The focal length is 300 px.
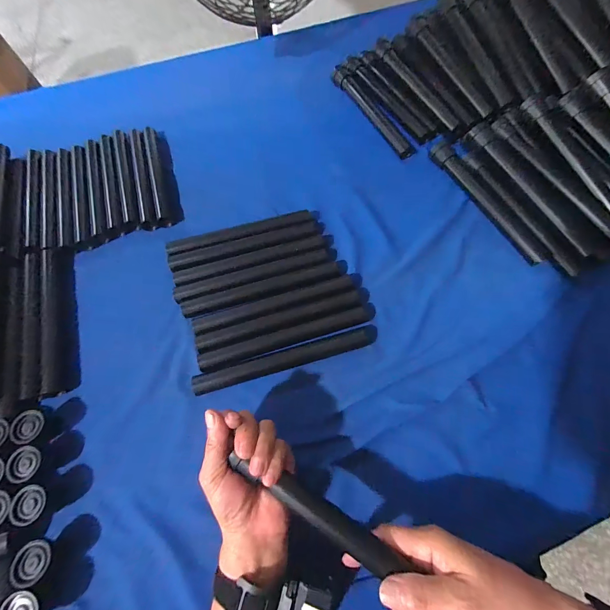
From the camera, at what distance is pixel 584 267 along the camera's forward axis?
416mm

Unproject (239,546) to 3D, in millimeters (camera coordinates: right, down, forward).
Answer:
(-57, 211, 266)

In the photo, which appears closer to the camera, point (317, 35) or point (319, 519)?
point (319, 519)

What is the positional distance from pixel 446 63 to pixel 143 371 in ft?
2.31

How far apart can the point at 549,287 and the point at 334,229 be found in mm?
312

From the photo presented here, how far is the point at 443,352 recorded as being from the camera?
0.39 m

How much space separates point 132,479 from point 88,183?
0.48 m

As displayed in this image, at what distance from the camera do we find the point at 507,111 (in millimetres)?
489

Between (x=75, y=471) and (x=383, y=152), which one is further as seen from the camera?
(x=383, y=152)

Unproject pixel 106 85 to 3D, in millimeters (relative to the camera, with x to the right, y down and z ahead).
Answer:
(-444, -490, 680)

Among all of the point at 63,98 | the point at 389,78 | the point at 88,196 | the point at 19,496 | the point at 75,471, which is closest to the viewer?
the point at 19,496

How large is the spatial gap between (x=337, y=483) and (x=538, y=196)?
0.48 metres

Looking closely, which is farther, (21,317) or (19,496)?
(21,317)

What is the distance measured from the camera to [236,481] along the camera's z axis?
277mm

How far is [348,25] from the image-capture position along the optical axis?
70.2 centimetres

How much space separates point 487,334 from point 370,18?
0.75 meters

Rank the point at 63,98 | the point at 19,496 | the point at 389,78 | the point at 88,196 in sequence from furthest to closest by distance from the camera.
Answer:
the point at 63,98
the point at 389,78
the point at 88,196
the point at 19,496

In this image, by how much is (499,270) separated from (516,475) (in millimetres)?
264

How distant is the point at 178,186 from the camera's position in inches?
21.01

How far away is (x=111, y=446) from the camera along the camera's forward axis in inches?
14.38

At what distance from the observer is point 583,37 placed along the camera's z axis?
1.582ft

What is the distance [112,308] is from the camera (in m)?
0.44

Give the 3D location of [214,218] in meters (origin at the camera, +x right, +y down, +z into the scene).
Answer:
(-0.154, -0.147, 0.517)
